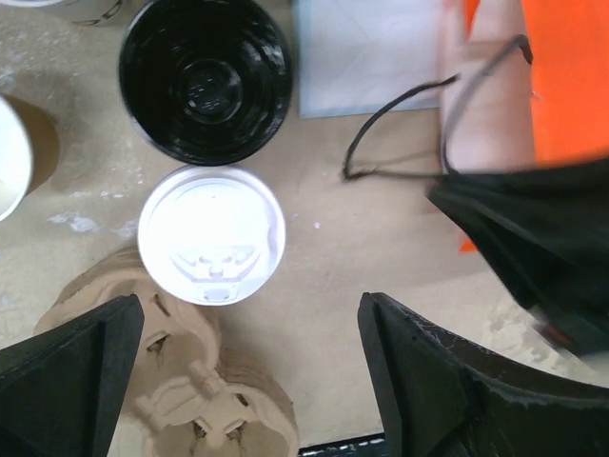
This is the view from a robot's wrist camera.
Query: How far does the black cup at (204, 76) sit from pixel (538, 255)? Answer in a sentence.
Result: They're about 23.2 centimetres apart.
Query: How far off is the pulp cup carrier at (186, 380) from whoever took this picture? Tell me briefly.
Result: 27.9 centimetres.
Query: What distance is the black cup at (204, 76) from the camera at? Answer in a sentence.
Result: I'd say 28.4 centimetres.
